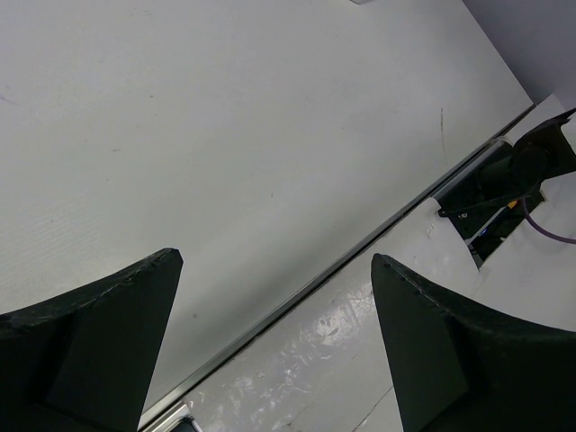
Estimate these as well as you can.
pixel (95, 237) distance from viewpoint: 34.8 cm.
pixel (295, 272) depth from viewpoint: 41.1 cm.
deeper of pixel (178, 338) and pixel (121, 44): Pixel (121, 44).
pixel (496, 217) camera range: 55.3 cm.
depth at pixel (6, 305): 31.1 cm.
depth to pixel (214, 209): 39.6 cm.
